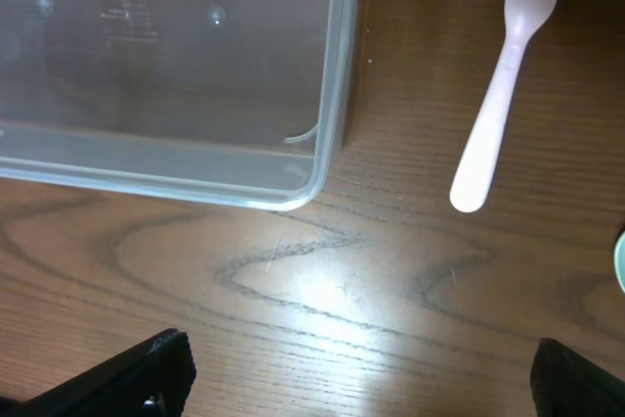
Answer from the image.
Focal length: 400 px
Prompt: To centre the container at (153, 98) by extending the frame, which side should I extend, left or right?
Response: Left

Prompt: Panning which way, left or right, would bring the container at (153, 98) through the centre of the view before it exits?
Response: Left

